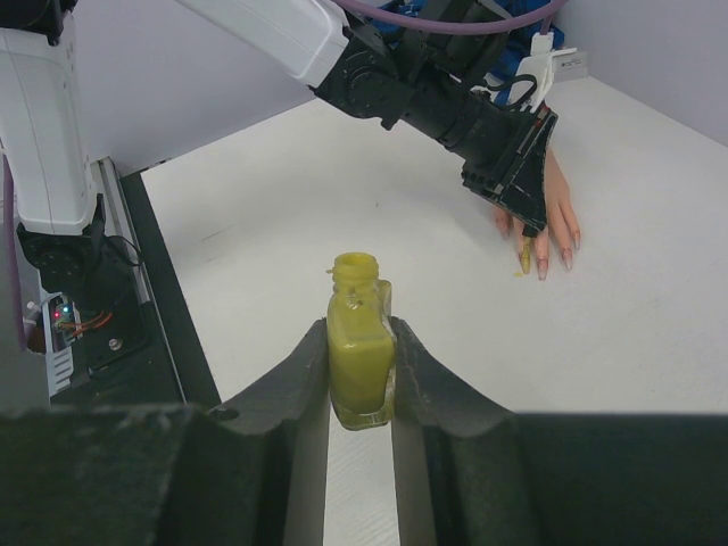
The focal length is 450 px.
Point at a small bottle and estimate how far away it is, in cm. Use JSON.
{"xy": [362, 340], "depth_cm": 11.1}
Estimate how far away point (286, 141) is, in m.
0.710
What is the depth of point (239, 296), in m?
0.537
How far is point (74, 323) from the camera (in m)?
0.541
